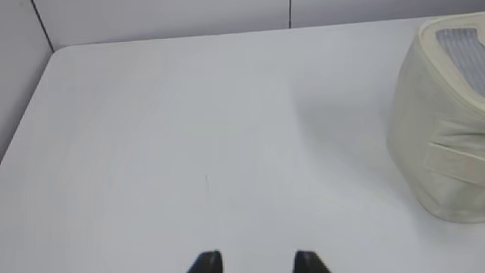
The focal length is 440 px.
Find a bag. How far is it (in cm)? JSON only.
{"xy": [458, 141], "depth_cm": 37.1}
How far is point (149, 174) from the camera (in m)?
0.49
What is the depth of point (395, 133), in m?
0.47
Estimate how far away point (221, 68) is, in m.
0.63
